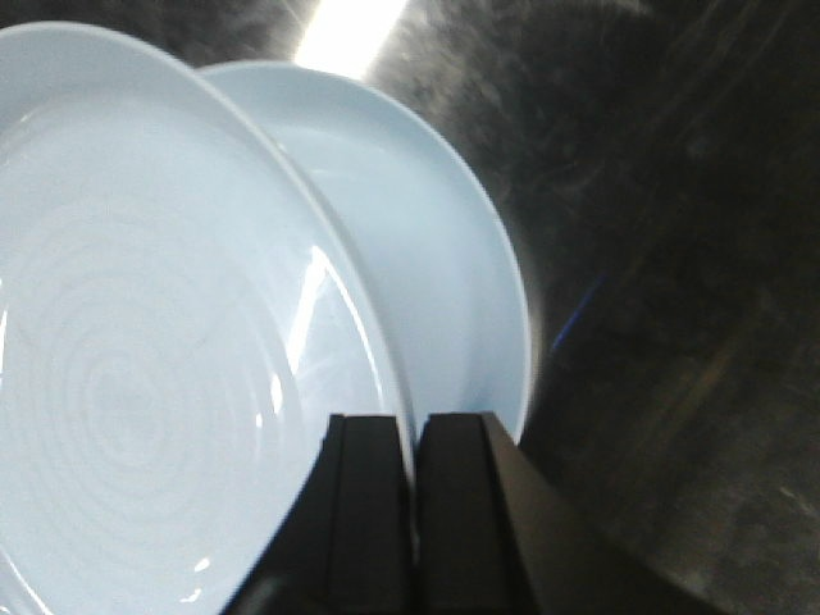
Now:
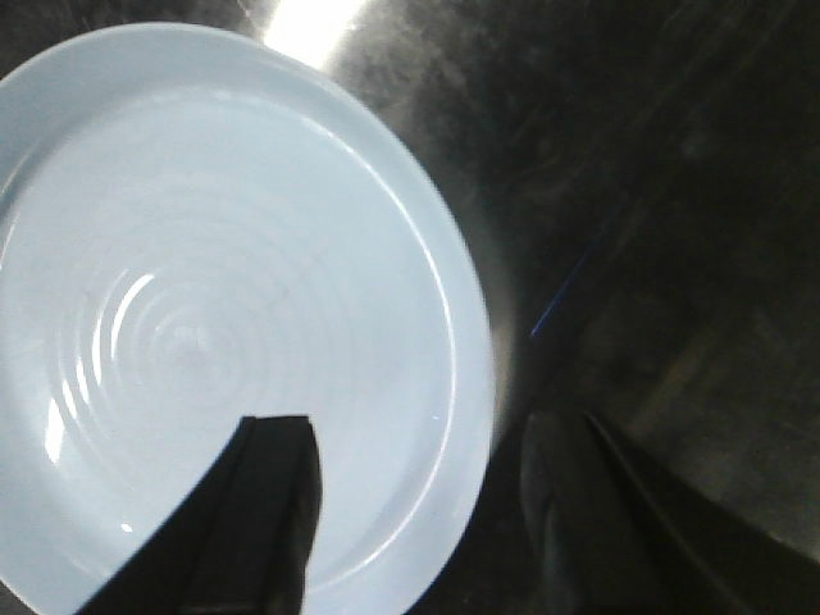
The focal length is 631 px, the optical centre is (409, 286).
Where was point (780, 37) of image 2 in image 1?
[767, 57]
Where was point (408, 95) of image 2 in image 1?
[451, 110]
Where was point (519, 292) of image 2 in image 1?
[549, 275]
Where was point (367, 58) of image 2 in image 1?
[416, 81]
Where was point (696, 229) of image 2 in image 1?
[702, 218]
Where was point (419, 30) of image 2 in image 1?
[462, 58]
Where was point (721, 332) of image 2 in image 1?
[728, 306]
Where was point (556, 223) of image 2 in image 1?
[580, 215]
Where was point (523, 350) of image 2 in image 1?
[553, 326]
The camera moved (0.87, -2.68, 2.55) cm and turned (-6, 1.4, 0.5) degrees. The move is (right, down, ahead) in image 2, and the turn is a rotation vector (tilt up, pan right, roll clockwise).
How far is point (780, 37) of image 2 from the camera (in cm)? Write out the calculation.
Same point in image 1: (767, 57)
Lens distortion: small
Without the rotation = (767, 57) rotated by (6, -1.4, -0.5) degrees = (760, -20)
Parallax in y = -20 - 37 = -57 px
Pixels from centre = -20 - 286 = -306 px
Depth = (focal length × move down - pixels from centre × move ahead) / parallax = (631 × (-2.68) - (-306) × 2.55) / (-57) = (-1691.08 - (-780.3)) / (-57) = -910.78 / (-57) = 16.0 cm
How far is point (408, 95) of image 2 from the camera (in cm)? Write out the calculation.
Same point in image 1: (451, 110)
Lens distortion: small
Without the rotation = (451, 110) rotated by (6, -1.4, -0.5) degrees = (435, 36)
Parallax in y = 36 - 95 = -59 px
Pixels from centre = 36 - 286 = -250 px
Depth = (focal length × move down - pixels from centre × move ahead) / parallax = (631 × (-2.68) - (-250) × 2.55) / (-59) = (-1691.08 - (-637.5)) / (-59) = -1053.58 / (-59) = 17.9 cm
